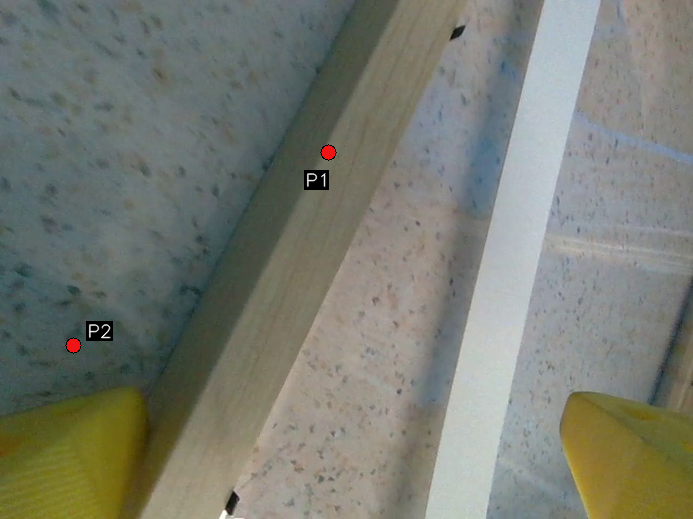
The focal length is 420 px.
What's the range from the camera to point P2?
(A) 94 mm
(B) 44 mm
(A) 94 mm
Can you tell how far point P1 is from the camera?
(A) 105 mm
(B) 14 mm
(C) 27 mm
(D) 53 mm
(A) 105 mm
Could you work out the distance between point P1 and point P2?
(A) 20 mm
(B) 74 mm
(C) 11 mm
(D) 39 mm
(B) 74 mm
